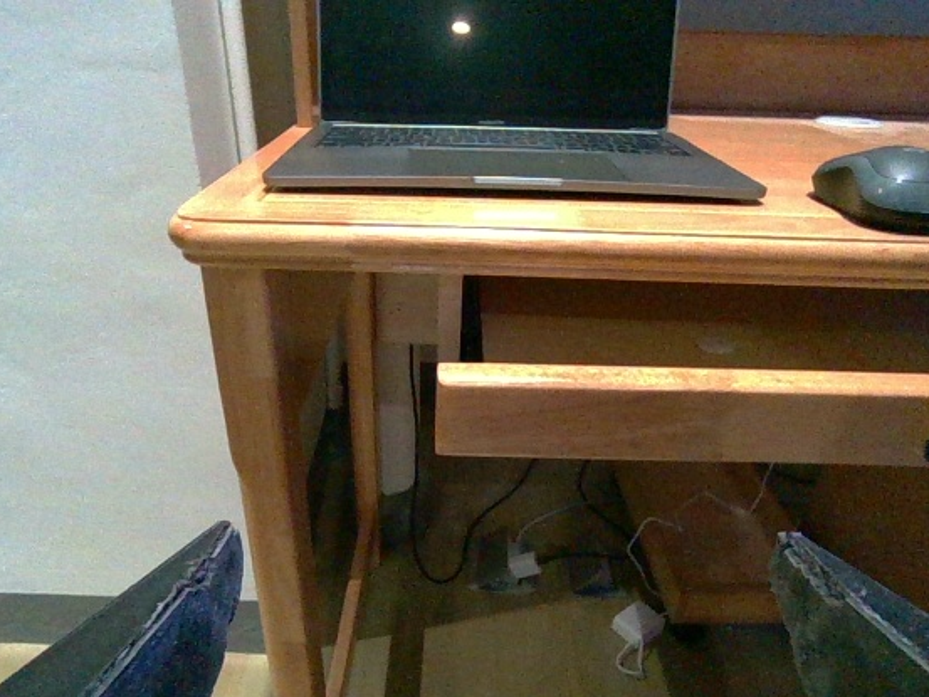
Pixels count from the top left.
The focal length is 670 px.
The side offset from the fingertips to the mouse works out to 233mm right.
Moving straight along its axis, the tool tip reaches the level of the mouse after 287mm.
